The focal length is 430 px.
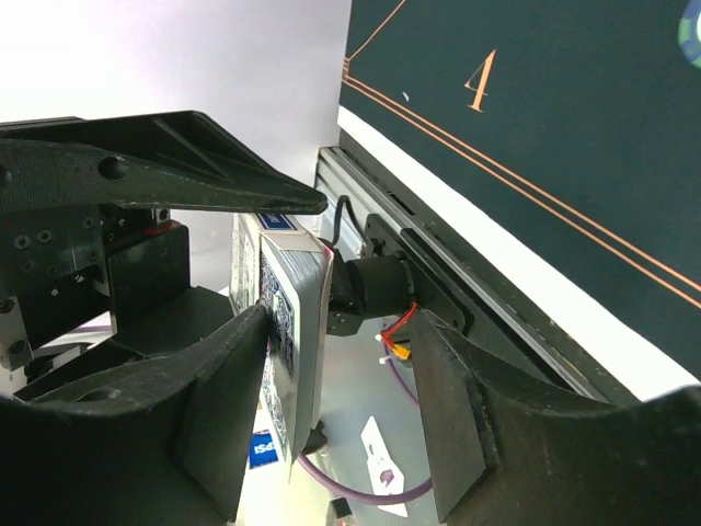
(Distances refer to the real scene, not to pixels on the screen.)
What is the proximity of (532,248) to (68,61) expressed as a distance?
52.3 centimetres

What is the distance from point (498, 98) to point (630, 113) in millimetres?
103

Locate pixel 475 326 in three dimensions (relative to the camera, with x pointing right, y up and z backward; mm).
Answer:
(109, -55, -369)

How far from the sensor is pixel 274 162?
25.20 inches

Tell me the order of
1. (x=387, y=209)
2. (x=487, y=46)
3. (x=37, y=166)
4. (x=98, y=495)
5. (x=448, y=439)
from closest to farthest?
(x=98, y=495) < (x=448, y=439) < (x=37, y=166) < (x=487, y=46) < (x=387, y=209)

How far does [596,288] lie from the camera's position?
25.9cm

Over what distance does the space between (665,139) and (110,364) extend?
0.937 feet

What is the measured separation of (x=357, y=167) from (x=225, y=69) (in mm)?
208

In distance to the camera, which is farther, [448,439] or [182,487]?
[448,439]

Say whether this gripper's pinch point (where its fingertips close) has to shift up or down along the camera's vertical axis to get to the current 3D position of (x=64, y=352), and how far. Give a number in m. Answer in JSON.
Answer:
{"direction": "down", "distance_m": 0.021}

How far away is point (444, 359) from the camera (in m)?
0.099

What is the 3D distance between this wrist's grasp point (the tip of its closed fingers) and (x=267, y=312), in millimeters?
26

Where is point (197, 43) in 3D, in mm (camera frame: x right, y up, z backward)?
(-181, 263, -515)

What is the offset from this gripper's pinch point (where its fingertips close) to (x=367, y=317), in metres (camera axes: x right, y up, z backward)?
(0.022, -0.035, -0.270)

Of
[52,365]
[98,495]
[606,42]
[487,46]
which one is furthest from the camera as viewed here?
[487,46]

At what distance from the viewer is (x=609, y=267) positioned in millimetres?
249

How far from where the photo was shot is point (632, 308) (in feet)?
0.785

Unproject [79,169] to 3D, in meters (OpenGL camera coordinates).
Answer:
(-0.091, 0.031, -0.145)

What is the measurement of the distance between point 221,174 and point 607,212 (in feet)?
0.700

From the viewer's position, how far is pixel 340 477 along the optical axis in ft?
2.429

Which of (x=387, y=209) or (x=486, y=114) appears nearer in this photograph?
(x=486, y=114)

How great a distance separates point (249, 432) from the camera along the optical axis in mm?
119

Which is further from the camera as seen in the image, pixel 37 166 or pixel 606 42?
pixel 606 42

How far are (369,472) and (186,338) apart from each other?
0.496 meters

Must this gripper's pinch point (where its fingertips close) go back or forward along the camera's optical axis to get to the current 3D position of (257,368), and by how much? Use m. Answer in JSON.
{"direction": "back", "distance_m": 0.019}

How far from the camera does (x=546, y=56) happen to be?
0.274 m

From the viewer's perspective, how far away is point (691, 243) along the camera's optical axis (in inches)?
8.20
